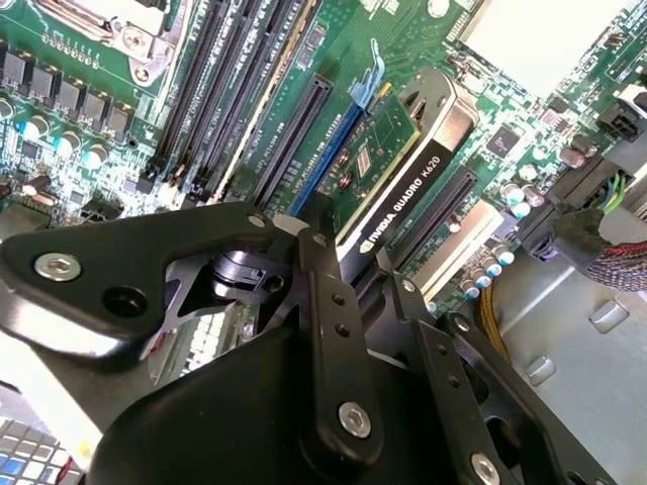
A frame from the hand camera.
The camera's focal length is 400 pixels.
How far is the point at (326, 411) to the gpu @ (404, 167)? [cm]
7.6 centimetres
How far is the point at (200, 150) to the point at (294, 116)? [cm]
4.7 centimetres
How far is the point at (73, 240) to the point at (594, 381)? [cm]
18.7 centimetres
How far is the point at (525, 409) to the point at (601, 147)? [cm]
15.0 centimetres
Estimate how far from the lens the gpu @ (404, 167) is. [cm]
11.6 centimetres
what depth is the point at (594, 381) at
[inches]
6.3 inches
